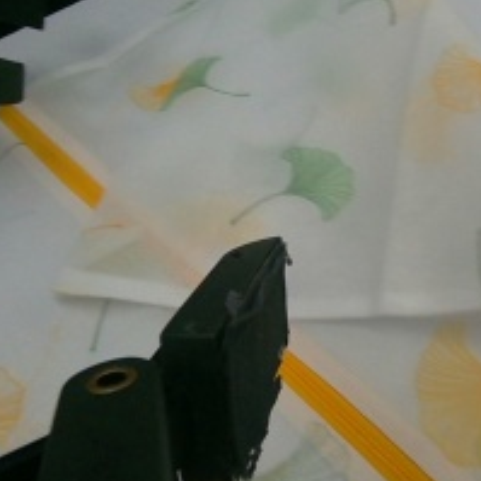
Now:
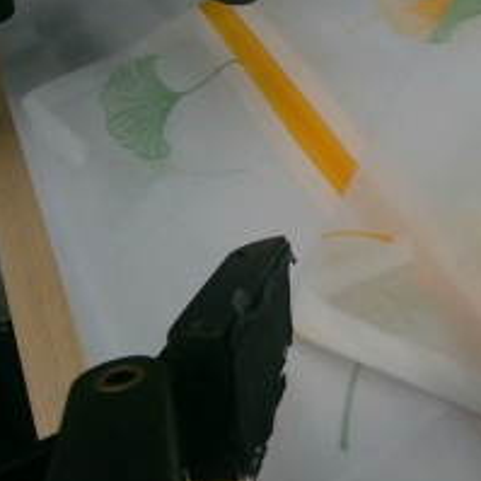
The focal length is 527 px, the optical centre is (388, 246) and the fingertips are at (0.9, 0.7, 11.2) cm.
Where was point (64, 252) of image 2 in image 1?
out of view
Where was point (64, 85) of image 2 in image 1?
out of view
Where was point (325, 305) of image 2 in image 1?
[81, 271]
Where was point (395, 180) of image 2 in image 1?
[130, 193]
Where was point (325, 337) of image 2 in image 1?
[83, 290]
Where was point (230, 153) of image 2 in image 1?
[19, 202]
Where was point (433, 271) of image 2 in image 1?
[153, 239]
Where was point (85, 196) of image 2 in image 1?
out of view
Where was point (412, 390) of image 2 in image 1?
[148, 307]
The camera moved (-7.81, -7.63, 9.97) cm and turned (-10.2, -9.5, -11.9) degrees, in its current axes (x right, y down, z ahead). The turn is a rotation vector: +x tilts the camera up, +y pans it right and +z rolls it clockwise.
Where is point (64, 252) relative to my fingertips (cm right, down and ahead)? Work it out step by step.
Same point in image 1: out of view, so can't triangulate
Estimated depth ≈ 19.1 cm
Right of the camera ≈ -11.9 cm
Down from the camera ≈ 0.2 cm
From the fingertips = (right, down, depth) − fingertips = (-11.9, 0.2, 19.1) − (0.9, 0.7, 11.2) = (-12.8, -0.5, 7.9) cm
Is that point where the fingertips would close? no
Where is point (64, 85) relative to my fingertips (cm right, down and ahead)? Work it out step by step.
Same point in image 1: out of view, so can't triangulate
Estimated depth ≈ 22.9 cm
Right of the camera = (x − centre x) × depth / focal length = (64 − 388) × 22.9 / 527 = -14.1 cm
Down from the camera = (y − centre y) × depth / focal length = (85 − 246) × 22.9 / 527 = -7.0 cm
From the fingertips = (right, down, depth) − fingertips = (-14.1, -7.0, 22.9) − (0.9, 0.7, 11.2) = (-15.0, -7.7, 11.7) cm
Is that point where the fingertips would close? no
